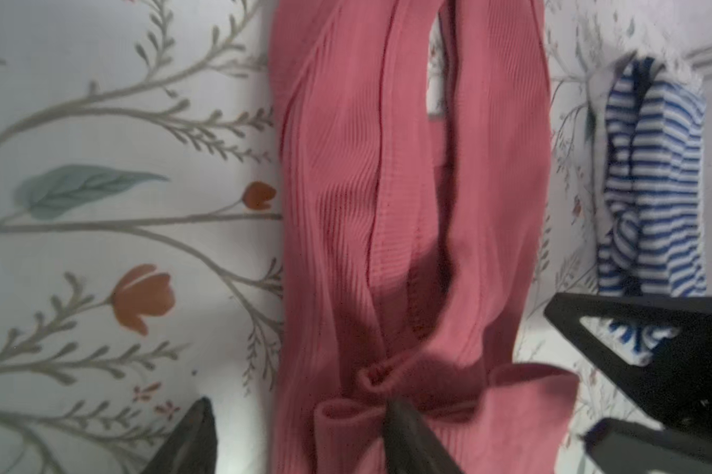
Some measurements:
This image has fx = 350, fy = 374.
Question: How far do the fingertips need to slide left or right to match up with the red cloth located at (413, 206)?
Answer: From here, 0.039 m right.

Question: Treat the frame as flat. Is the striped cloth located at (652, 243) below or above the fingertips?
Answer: In the frame, the striped cloth located at (652, 243) is above the fingertips.

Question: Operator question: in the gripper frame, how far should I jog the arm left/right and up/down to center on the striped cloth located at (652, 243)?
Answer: It's 0.238 m right and 0.035 m down in the gripper's frame.

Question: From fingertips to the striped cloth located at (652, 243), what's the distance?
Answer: roughly 0.280 m

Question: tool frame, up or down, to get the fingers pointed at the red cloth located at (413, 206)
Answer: For pointing at the red cloth located at (413, 206), the required vertical shift in the gripper's frame is up.

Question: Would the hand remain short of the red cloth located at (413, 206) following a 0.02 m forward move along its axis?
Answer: Yes.

